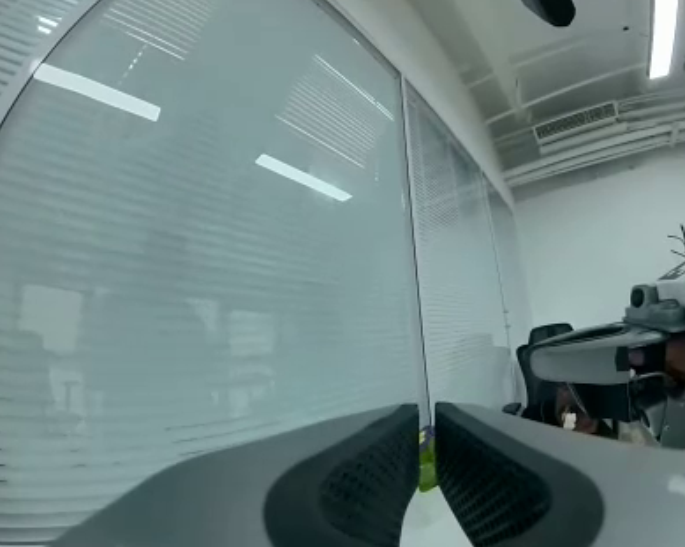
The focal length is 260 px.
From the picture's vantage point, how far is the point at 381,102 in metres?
0.970

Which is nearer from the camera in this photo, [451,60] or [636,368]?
[636,368]

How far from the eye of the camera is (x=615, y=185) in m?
1.728

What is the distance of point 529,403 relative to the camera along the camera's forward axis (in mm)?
1237

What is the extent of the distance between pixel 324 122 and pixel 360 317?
0.567 metres

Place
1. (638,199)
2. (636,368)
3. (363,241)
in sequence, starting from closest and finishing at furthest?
(636,368)
(363,241)
(638,199)

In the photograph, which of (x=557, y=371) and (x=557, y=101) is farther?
(x=557, y=101)

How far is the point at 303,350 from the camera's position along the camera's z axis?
22.77 inches

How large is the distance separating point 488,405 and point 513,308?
0.912 meters

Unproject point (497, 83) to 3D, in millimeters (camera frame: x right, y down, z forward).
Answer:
(1300, -1803, 1838)

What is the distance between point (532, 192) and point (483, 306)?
2152 millimetres

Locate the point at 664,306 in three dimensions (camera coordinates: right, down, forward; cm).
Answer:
(23.0, 2.7, 10.1)

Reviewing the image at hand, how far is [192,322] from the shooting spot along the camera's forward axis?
44.8 centimetres

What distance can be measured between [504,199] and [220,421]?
8.793 feet

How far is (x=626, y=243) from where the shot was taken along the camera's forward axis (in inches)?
62.96

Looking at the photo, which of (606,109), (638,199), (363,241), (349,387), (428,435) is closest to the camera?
(428,435)

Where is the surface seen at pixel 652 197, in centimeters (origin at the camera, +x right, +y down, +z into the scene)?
(299.1, -80.8, 141.4)

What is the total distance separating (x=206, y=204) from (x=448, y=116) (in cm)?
159.1

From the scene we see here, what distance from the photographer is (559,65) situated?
1.462 meters

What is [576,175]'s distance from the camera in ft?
6.796

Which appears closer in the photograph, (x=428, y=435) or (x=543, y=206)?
(x=428, y=435)

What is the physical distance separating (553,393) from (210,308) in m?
1.723

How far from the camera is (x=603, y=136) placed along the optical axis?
1530mm
